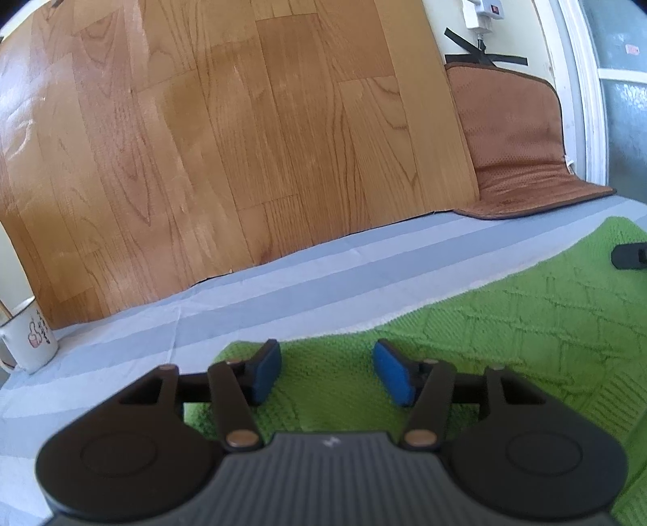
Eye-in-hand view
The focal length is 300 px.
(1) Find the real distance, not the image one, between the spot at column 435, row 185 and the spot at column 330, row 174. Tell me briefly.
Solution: Roughly 0.155 meters.
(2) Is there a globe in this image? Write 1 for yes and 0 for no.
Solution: 0
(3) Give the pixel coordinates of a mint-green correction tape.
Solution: I can't spot any mint-green correction tape.
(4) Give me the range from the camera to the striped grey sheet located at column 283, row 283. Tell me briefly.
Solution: Estimated at 0.317 meters.
